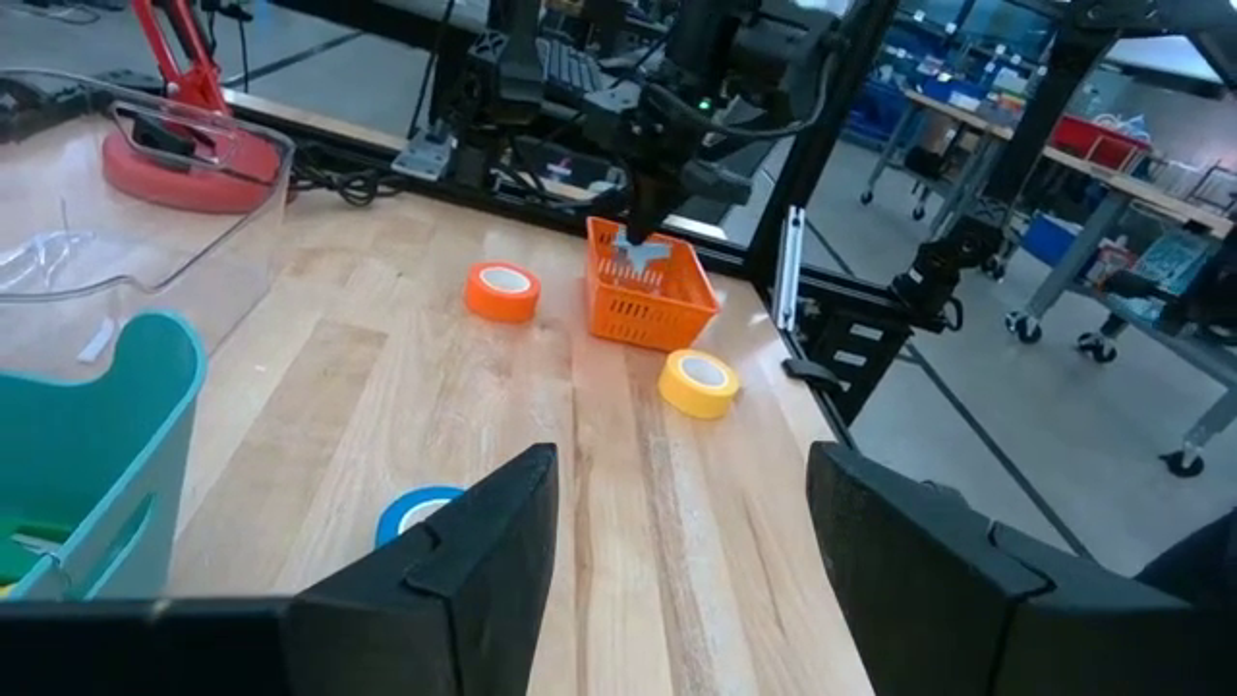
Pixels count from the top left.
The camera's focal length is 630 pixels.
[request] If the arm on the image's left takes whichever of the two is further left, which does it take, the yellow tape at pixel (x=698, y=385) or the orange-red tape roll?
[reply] The orange-red tape roll
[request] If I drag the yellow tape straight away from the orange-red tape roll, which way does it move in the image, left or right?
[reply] Right
